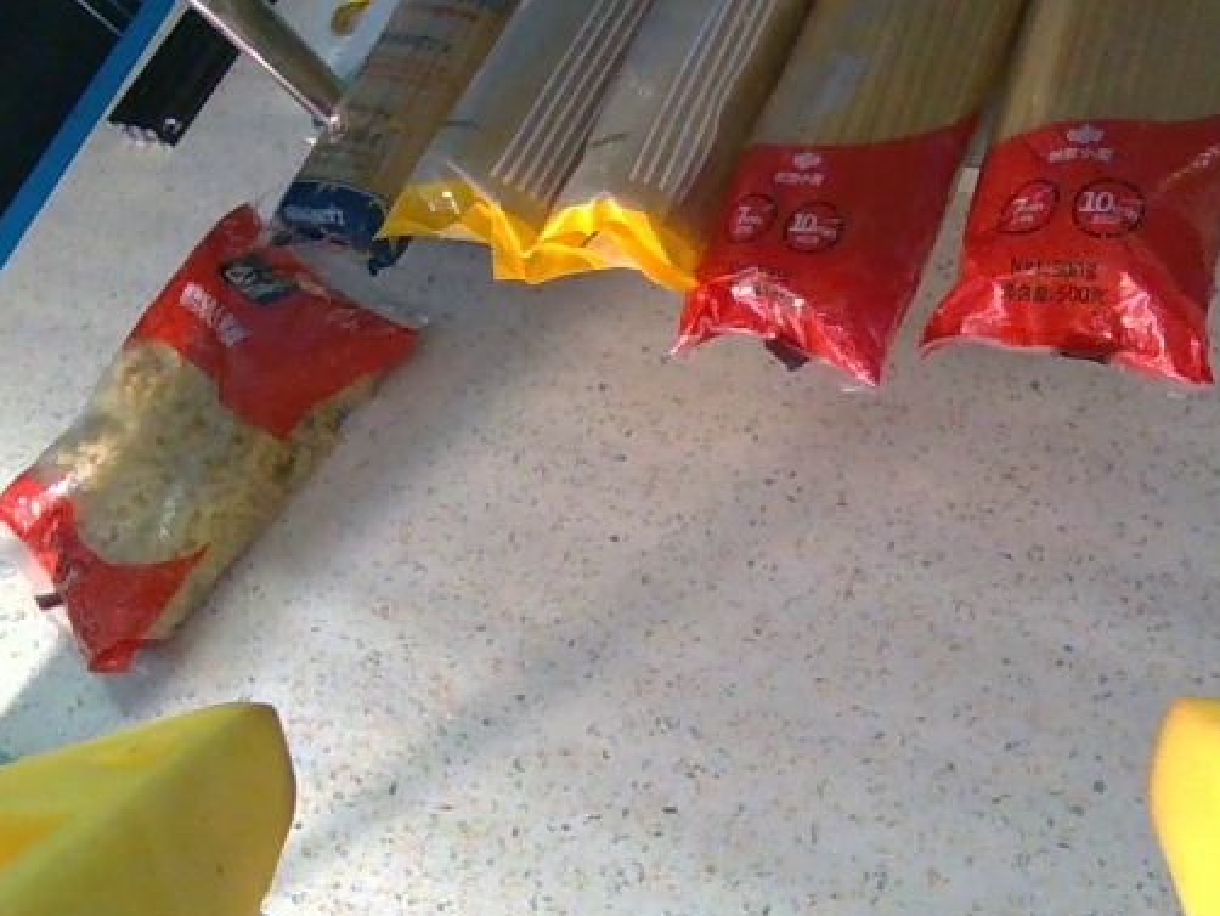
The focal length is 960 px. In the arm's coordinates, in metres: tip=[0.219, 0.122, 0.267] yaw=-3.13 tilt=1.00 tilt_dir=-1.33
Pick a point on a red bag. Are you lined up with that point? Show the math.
Red bag: pixel (239, 375)
Where the gripper would land if it went straight down: (990, 861)
Offset right in the image ~ -0.316 m
Offset up in the image ~ 0.216 m
Image right, in the arm's axes = (cos(yaw), sin(yaw)) = (cos(-3.13), sin(-3.13)) = (-1.000, -0.012)
Image up, in the arm's axes = (-sin(yaw), cos(yaw)) = (0.012, -1.000)
Move = offset right * image right + offset up * image up = -0.316 * (-1.000, -0.012) + 0.216 * (0.012, -1.000) = (0.319, -0.212) m
Target = tip + move = (0.219, 0.122) + (0.319, -0.212) = (0.538, -0.090) m
Length of the move = sqrt(0.319**2 + (-0.212)**2) = 0.383 m
Lined up (within 0.02 m)? 0.383 >= 0.02, so no
